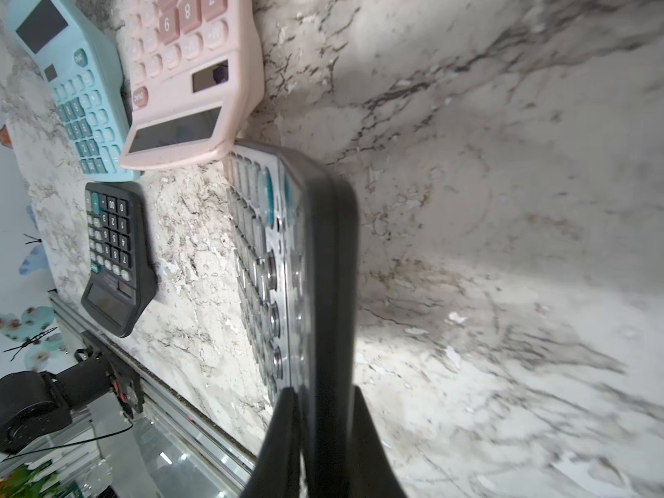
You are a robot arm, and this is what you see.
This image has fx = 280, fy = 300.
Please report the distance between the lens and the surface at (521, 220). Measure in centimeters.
About 12.0cm

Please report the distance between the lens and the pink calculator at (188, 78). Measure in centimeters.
About 15.4cm

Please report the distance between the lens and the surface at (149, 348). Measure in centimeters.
About 36.6cm

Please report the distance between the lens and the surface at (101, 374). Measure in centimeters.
About 42.5cm

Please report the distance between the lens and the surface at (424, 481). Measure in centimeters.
About 18.2cm

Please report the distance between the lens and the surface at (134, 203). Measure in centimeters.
About 26.1cm

